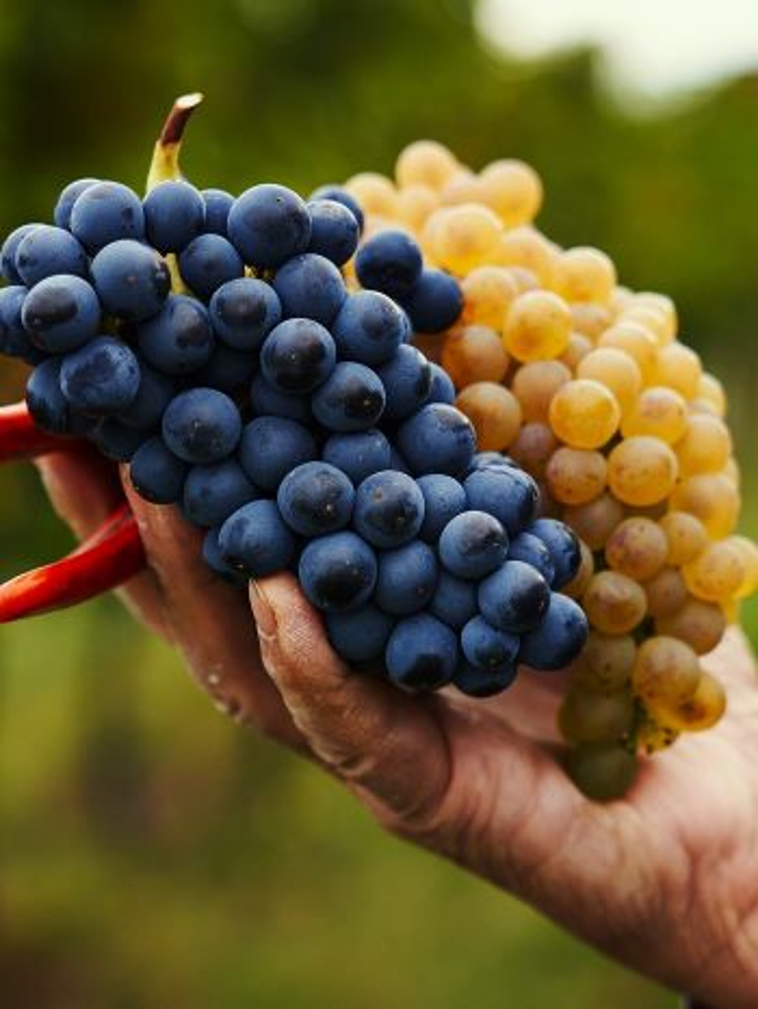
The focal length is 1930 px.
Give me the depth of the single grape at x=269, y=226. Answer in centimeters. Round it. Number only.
33

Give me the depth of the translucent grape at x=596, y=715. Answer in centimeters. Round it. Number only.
39

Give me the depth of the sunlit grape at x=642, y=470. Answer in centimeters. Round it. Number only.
37

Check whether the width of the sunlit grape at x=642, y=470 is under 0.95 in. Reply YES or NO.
YES

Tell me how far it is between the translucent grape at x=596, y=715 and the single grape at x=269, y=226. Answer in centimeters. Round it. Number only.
12

